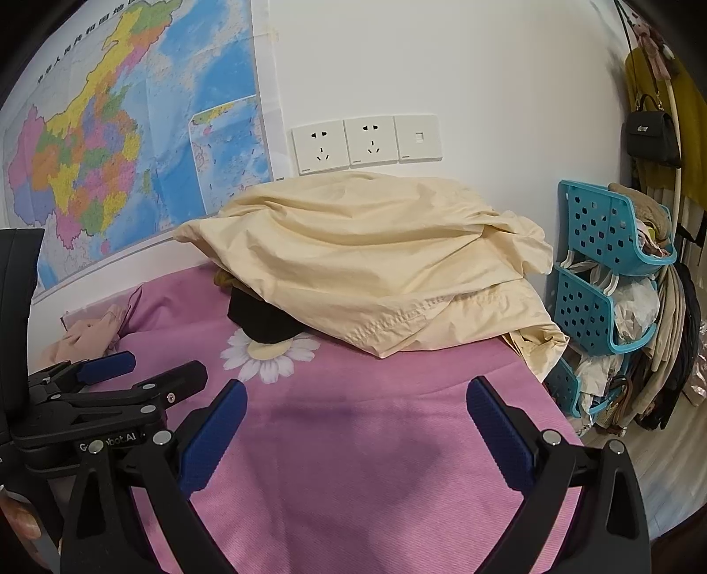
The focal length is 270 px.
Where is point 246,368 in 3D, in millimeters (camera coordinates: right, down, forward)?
(-85, 52, 202)

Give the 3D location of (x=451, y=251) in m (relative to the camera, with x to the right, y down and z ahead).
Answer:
(0.075, -0.039, 0.198)

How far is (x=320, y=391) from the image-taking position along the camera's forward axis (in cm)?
17.4

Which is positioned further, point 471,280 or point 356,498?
point 471,280

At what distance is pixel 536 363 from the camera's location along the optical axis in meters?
0.178

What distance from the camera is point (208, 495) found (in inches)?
4.40

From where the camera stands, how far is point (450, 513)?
0.096 meters

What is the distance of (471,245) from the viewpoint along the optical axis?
207 mm

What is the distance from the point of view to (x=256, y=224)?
7.96 inches

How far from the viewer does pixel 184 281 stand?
1.012 feet

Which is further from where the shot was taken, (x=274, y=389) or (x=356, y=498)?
(x=274, y=389)

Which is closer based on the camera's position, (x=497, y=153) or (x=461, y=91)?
(x=461, y=91)

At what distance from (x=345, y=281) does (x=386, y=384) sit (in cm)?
7.6

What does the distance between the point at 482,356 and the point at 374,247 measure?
0.375ft

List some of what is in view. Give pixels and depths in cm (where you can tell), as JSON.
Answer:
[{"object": "crumpled cream-yellow garment", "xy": [380, 265], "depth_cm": 19.0}, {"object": "pink bed sheet", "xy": [375, 464], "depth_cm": 12.7}, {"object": "black garment", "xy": [260, 318], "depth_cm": 23.4}, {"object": "map", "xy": [123, 146]}]

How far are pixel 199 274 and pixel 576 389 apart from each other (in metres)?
0.649

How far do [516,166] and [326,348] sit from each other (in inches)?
14.29

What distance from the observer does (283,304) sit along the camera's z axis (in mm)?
199
